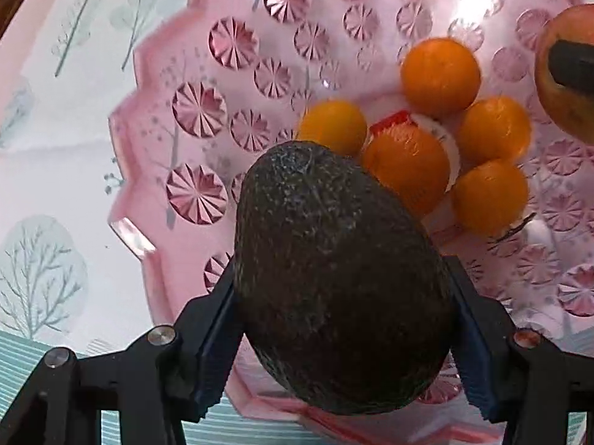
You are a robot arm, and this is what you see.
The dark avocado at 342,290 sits 7.7 cm from the camera.
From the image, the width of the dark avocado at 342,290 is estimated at 5.1 cm.
